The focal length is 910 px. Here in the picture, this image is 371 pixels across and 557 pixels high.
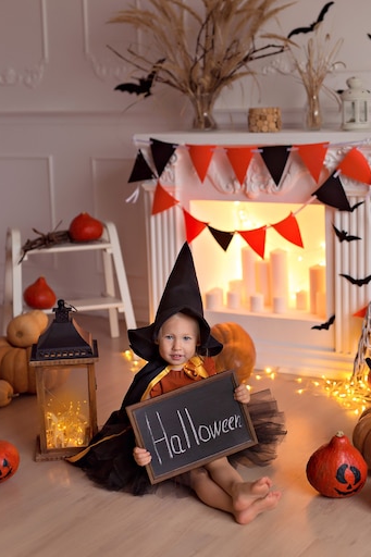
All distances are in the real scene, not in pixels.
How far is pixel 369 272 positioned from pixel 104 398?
1130mm

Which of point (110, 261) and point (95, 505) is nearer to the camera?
point (95, 505)

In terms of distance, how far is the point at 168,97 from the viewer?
4.42m

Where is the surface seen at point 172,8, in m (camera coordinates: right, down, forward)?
(-0.06, -1.24, 4.19)

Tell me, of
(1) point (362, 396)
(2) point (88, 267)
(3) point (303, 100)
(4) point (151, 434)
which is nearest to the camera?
(4) point (151, 434)

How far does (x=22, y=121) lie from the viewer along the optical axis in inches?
196

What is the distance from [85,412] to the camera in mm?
2965

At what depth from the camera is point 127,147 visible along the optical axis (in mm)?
4604

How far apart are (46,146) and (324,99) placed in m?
1.66

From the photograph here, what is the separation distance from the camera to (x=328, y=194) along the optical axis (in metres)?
3.52

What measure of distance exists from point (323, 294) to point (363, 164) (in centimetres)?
62

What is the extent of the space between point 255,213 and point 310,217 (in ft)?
0.84

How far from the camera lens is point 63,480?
283 cm

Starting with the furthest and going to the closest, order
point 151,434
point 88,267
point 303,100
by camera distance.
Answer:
point 88,267, point 303,100, point 151,434

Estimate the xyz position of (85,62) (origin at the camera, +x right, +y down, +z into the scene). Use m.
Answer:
(-0.51, -1.09, 4.63)

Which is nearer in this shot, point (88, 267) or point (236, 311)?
point (236, 311)

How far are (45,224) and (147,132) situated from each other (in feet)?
2.81

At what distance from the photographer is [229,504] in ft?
8.38

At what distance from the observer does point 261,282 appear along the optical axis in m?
3.98

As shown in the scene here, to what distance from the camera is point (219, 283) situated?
411 cm

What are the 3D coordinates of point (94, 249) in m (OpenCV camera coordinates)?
(-0.45, -0.14, 4.53)

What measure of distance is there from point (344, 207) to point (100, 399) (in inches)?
46.9

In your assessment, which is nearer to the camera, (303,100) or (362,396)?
(362,396)
